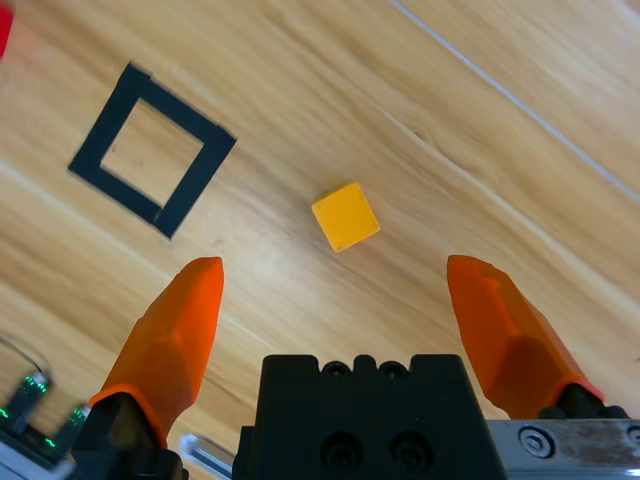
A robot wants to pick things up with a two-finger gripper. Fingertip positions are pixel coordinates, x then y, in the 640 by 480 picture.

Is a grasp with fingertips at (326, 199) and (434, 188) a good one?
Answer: No

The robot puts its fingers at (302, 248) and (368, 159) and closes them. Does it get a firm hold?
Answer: Yes

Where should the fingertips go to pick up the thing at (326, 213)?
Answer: [[311, 231], [376, 195]]

